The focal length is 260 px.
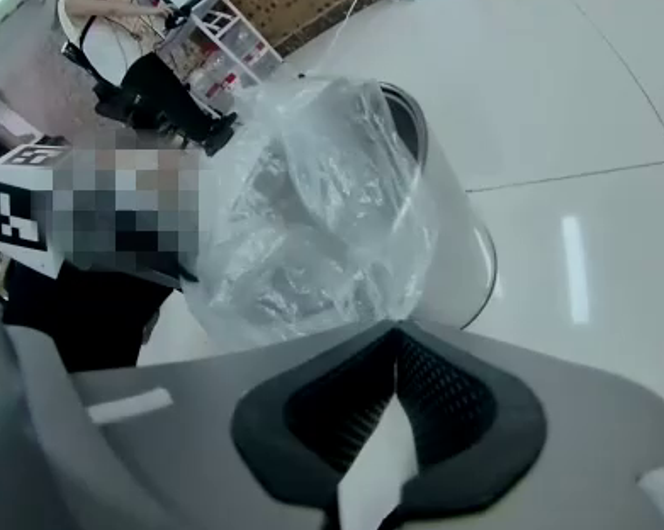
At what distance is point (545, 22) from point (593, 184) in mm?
568

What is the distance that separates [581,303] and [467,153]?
0.350 m

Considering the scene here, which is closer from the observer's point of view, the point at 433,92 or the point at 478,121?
the point at 478,121

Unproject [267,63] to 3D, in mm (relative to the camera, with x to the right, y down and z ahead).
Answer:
(-625, -1581, 1713)

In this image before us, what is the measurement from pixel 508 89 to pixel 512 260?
410mm

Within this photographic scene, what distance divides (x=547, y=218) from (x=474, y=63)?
50.4 centimetres

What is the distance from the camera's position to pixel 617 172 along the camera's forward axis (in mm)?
228

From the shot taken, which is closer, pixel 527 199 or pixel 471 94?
pixel 527 199

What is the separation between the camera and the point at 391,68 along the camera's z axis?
2.299 feet

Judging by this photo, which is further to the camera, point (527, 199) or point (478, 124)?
point (478, 124)

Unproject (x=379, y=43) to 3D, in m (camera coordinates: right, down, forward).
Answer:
(0.159, -0.950, 0.830)

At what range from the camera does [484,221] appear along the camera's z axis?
1.252 ft

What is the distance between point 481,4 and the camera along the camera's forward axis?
0.505 meters

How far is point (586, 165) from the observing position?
0.266m

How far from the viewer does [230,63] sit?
1.588 m

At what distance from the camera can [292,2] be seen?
1.298m

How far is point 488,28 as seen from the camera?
462 mm
